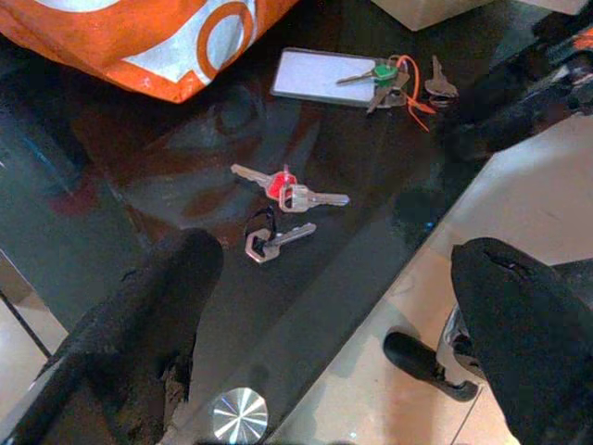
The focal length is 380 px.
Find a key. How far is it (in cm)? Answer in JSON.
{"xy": [297, 198], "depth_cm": 25.5}
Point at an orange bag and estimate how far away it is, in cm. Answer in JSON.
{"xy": [159, 48], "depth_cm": 25.4}
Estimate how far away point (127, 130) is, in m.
0.288
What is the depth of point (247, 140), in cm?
28.3
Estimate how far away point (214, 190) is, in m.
0.262
